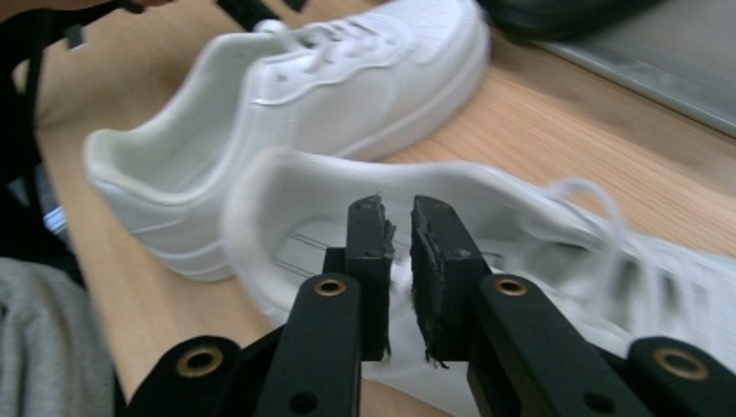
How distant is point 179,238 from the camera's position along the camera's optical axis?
20.0 cm

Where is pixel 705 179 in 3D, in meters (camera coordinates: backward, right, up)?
(-0.224, 0.203, 0.017)

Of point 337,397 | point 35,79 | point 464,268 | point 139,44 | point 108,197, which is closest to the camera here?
point 337,397

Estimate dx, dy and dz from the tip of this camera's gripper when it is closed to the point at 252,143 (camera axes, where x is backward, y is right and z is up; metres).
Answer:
(-0.078, -0.067, 0.039)

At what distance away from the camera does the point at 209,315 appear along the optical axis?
0.235m

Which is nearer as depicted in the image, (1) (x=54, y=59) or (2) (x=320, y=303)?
(2) (x=320, y=303)

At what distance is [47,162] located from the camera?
1.099 ft

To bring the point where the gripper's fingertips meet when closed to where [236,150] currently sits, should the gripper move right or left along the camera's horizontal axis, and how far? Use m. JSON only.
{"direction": "left", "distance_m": 0.074}

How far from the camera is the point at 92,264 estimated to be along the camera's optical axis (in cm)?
27.0

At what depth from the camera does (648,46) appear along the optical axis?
0.278m

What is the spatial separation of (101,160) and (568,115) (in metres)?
0.286

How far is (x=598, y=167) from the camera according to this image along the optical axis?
0.240 metres

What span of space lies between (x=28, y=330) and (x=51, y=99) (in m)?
0.261

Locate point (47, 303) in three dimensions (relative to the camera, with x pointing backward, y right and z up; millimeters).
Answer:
(-250, -213, -64)

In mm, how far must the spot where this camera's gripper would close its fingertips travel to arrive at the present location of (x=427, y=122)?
169

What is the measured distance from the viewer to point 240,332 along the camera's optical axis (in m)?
0.226

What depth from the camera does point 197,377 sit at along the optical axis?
54mm

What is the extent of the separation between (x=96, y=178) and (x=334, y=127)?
0.396ft

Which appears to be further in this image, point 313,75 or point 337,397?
point 313,75

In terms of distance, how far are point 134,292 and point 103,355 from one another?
0.041 m

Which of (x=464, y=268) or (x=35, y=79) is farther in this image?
(x=35, y=79)

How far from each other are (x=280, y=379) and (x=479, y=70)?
27.4 cm

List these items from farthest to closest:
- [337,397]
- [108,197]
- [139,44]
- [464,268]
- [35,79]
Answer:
1. [139,44]
2. [35,79]
3. [108,197]
4. [464,268]
5. [337,397]

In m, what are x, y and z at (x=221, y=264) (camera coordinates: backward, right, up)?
(-0.229, -0.089, -0.035)

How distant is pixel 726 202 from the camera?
0.216 m

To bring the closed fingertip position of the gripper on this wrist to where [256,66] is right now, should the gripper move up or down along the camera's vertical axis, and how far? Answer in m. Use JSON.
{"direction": "up", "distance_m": 0.075}

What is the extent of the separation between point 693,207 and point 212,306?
29.4cm
